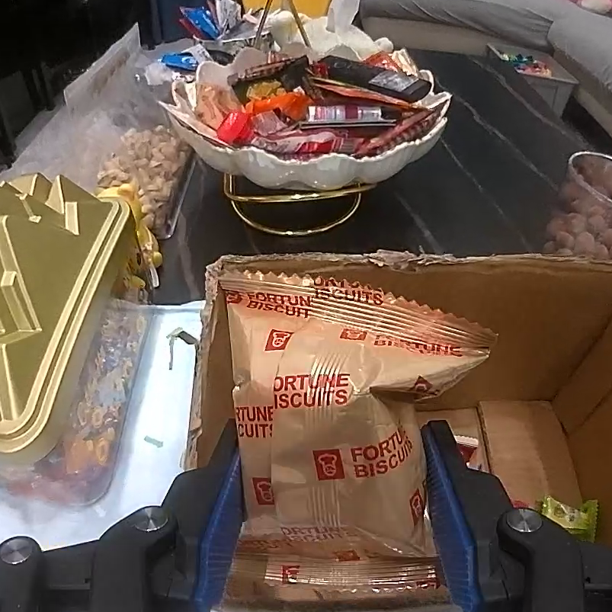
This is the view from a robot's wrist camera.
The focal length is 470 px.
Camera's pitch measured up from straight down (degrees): 41 degrees
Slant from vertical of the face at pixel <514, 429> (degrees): 84 degrees
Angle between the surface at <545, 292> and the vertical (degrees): 1 degree
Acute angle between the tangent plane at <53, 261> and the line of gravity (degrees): 25 degrees
